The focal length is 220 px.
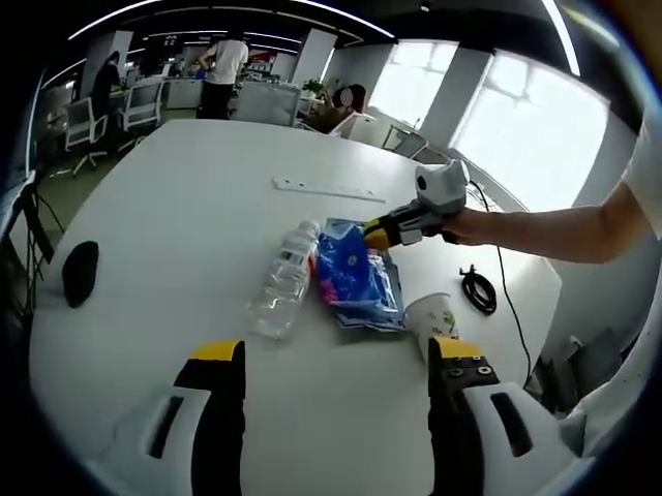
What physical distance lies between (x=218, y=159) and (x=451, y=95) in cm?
323.2

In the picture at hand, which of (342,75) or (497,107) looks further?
(342,75)

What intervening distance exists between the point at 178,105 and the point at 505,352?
5808 millimetres

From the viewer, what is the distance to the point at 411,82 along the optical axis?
115.25 inches

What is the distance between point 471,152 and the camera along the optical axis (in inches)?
87.14

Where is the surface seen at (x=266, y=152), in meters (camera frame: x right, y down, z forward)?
(-0.208, -0.277, 0.577)

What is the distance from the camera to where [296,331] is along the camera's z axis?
23.2 cm

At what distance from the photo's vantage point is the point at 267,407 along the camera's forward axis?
0.157 meters

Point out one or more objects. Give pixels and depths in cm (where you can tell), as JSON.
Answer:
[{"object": "black cable", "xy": [478, 289]}, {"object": "blue tissue packet", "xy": [357, 281], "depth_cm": 27.2}, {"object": "clear plastic bottle", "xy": [281, 284]}, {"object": "black mouse", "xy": [80, 271]}, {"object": "white power strip", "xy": [329, 188], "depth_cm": 51.9}, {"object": "paper cup", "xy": [429, 314], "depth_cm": 24.8}]

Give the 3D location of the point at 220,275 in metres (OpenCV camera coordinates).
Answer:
(-0.147, 0.037, 0.247)

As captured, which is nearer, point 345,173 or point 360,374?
point 360,374

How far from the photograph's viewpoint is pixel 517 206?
1.712 m

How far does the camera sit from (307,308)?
10.24 inches

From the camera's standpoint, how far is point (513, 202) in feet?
5.746

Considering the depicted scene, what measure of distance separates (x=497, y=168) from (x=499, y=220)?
245.2 centimetres

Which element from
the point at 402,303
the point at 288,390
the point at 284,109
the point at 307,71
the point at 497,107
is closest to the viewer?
the point at 288,390

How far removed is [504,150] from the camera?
70.62 inches

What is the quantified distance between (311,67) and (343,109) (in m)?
4.261
